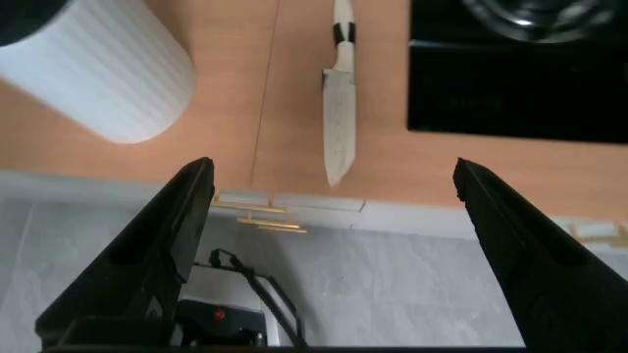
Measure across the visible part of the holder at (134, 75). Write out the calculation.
Real span ≈ 18.2 cm
Edge pixels: (46, 24), (187, 106)
Span in the image = √((187 - 46)² + (106 - 24)²) = 163 px
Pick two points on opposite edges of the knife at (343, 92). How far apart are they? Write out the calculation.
Real span ≈ 4.3 cm
Edge pixels: (323, 93), (355, 92)
Span in the image = √((355 - 323)² + (93 - 92)²) = 32 px
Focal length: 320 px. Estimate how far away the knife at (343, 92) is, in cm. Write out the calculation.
Distance from the camera = focal length · real span / span in the image = 320 · 4.3 / 32 = 43.0 cm
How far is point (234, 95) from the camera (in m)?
0.449
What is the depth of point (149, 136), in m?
0.431
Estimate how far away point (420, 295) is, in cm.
107.7
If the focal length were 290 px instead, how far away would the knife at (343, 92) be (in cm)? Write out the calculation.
Distance from the camera = focal length · real span / span in the image = 290 · 4.3 / 32 = 39.0 cm
